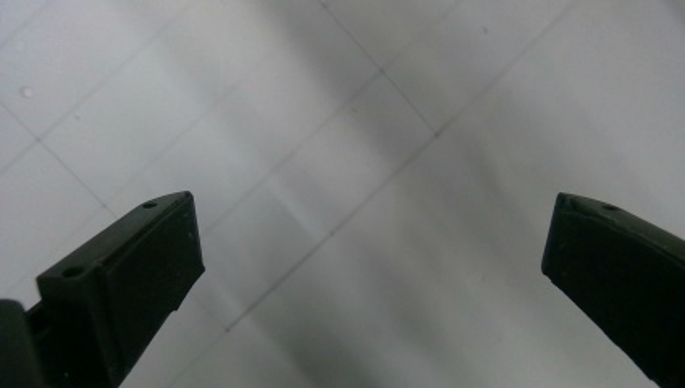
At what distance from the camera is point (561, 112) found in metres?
0.13

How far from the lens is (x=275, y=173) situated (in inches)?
4.84

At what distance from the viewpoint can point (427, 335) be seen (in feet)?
0.42

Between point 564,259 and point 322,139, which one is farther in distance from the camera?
point 322,139

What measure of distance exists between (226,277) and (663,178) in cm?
16.7

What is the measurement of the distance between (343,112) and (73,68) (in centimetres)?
9.2

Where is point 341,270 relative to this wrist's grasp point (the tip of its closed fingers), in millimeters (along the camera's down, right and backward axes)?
(21, -9, -13)

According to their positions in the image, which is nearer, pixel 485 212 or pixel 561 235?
pixel 561 235

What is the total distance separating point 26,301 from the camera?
115mm

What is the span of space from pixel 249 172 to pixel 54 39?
0.255ft

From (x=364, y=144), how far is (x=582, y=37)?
0.09 m

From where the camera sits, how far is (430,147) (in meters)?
0.13

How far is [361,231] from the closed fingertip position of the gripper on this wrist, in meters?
0.01

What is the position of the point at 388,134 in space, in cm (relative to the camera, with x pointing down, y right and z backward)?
(-2.1, 1.7, -12.5)

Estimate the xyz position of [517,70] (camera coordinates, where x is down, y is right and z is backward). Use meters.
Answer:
(-0.045, 0.064, -0.128)

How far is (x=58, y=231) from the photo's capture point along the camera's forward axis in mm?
118

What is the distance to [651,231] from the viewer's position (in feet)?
0.22

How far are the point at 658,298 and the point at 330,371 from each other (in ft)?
0.33

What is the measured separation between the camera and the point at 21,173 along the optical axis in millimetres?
117

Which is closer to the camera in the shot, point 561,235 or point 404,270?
point 561,235

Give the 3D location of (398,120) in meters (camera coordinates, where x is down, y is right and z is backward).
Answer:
(-0.026, 0.020, -0.126)

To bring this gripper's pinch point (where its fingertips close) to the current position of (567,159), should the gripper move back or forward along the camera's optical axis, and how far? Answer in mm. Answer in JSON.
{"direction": "forward", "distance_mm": 18}

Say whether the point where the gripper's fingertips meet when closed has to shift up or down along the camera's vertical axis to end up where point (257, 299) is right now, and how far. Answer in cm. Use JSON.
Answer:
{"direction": "down", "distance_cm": 3.1}

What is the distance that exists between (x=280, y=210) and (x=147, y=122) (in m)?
0.05

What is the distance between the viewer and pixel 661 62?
131 millimetres
